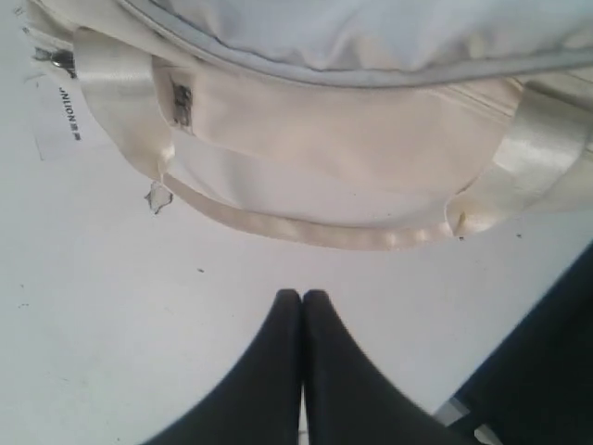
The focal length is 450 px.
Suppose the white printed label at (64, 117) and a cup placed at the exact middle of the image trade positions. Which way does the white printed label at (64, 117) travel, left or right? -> Right.
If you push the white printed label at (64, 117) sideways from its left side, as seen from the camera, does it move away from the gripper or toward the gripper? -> Toward the gripper.
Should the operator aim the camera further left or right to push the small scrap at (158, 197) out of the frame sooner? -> Right.
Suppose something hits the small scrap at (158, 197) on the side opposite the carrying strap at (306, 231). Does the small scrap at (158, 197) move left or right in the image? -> Right.
